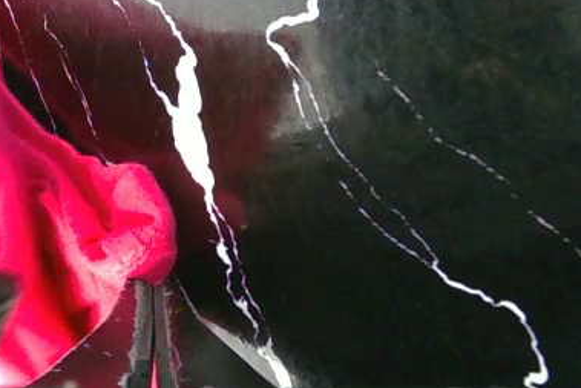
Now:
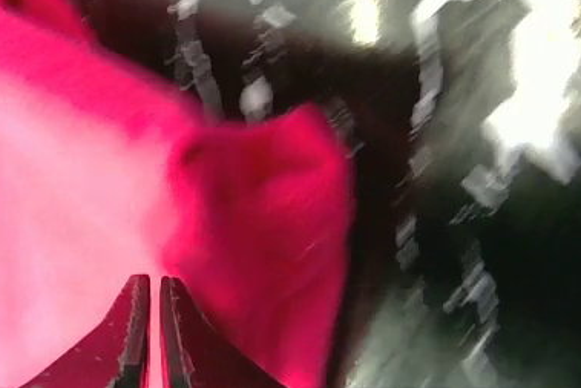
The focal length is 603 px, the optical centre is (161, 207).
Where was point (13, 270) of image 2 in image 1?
out of view
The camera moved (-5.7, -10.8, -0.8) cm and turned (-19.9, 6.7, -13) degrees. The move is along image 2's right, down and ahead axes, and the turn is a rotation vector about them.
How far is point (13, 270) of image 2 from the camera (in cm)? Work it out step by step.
Match in image 1: out of view, so can't triangulate
Depth ≈ 24.4 cm
